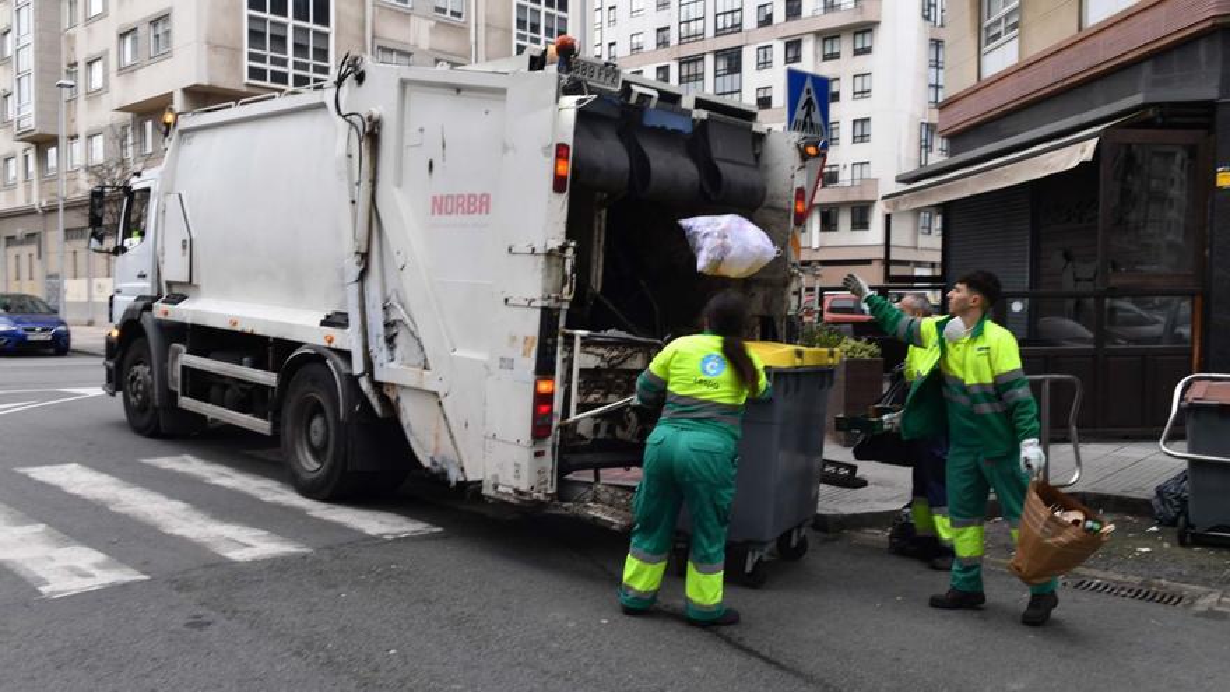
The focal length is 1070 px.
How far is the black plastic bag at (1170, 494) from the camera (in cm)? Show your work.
Endpoints: (1175, 475), (1174, 527)
Actual size ≈ 34.7 cm
Apparent size = √((1175 − 1174)² + (527 − 475)²) = 52 px
Depth = focal length × actual size ÷ apparent size = 1070 × 34.7 ÷ 52 = 714.0 cm
